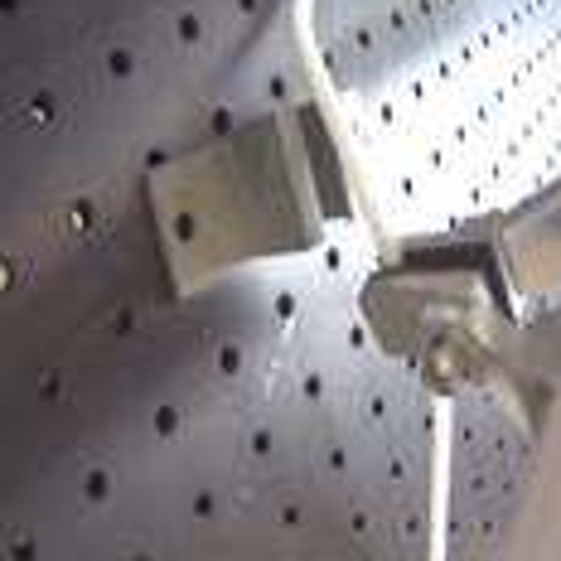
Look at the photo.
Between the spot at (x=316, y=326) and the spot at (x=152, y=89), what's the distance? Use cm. 8.4 cm.
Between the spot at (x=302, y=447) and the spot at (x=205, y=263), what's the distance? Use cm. 6.4 cm.
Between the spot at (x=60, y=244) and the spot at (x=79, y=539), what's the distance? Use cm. 6.4 cm.
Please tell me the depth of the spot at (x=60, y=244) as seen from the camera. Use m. 0.130 m.
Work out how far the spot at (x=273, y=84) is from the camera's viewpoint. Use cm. 17.6 cm.
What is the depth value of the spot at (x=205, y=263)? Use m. 0.152 m.
